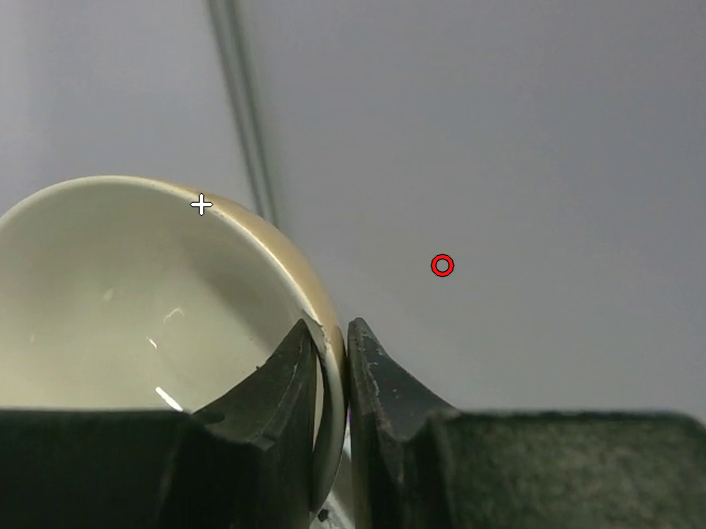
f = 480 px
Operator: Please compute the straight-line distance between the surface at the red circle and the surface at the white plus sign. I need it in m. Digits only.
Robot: 0.427
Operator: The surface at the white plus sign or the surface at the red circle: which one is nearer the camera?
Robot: surface at the white plus sign
